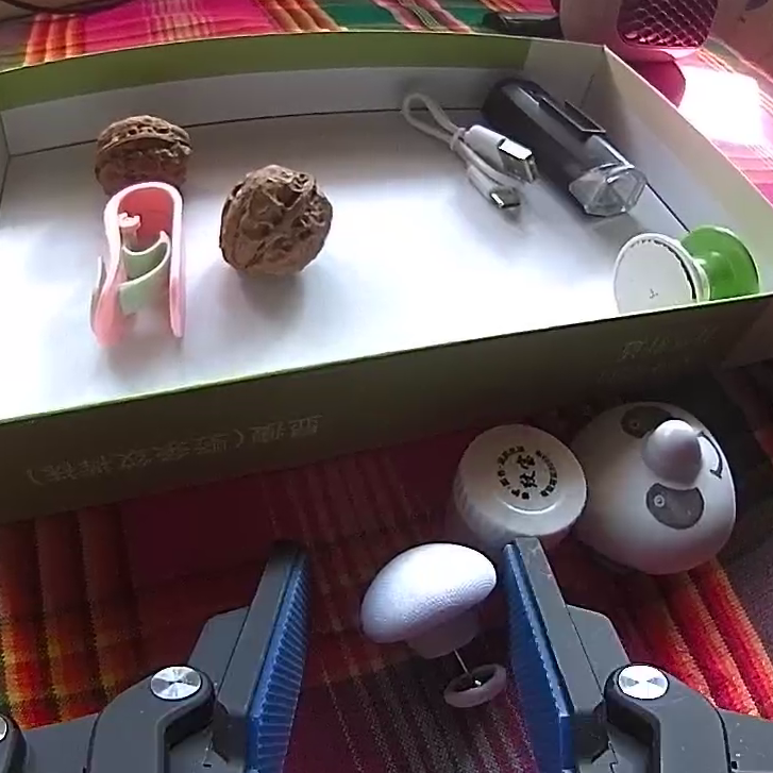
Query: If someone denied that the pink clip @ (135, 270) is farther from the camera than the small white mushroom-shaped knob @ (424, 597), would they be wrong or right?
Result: wrong
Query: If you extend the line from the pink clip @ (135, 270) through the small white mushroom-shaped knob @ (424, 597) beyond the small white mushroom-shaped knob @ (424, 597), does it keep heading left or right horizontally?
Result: right
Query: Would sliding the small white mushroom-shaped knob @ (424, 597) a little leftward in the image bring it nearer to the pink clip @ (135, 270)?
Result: yes
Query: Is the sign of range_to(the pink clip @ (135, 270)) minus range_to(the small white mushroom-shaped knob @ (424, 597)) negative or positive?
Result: positive
